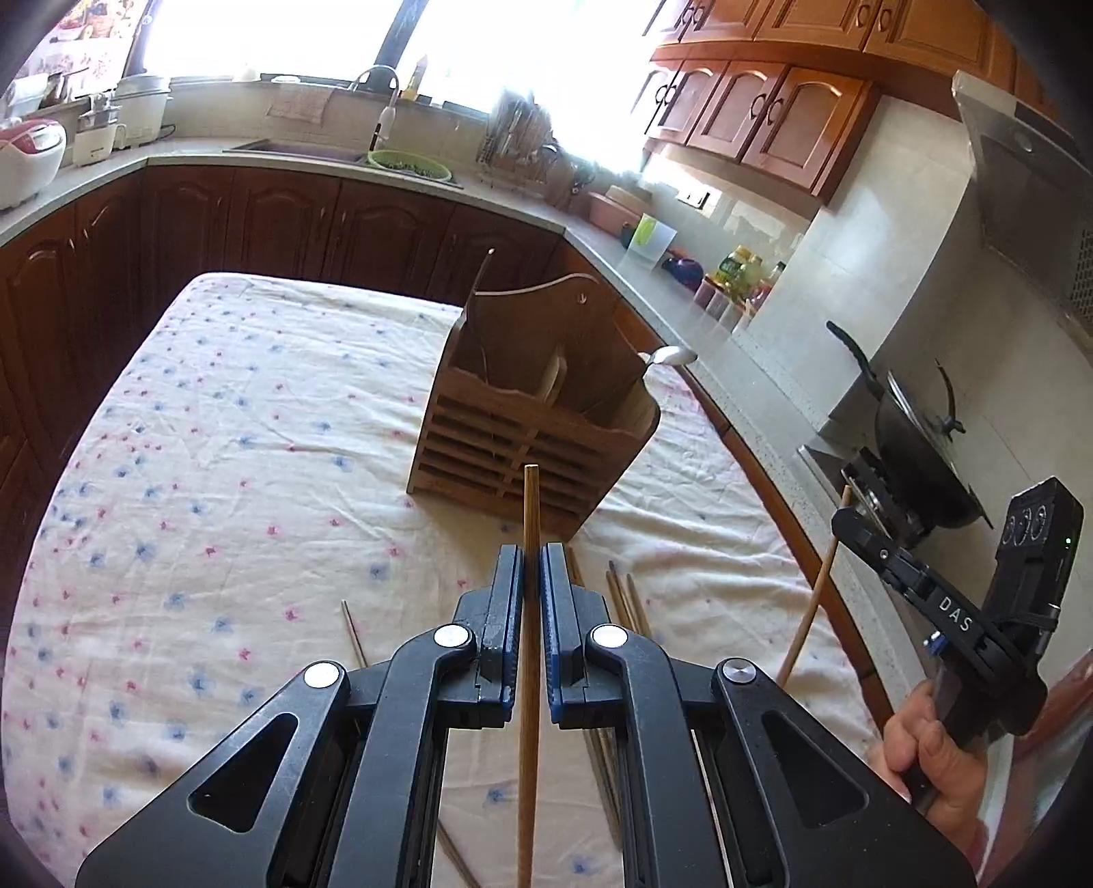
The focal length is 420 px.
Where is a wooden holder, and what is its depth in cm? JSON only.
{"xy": [495, 423], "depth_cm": 27.3}
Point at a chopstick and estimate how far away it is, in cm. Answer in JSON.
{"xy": [354, 636], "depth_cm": 21.7}
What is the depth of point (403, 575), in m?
0.263
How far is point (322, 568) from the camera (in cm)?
24.0
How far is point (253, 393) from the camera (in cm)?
31.6
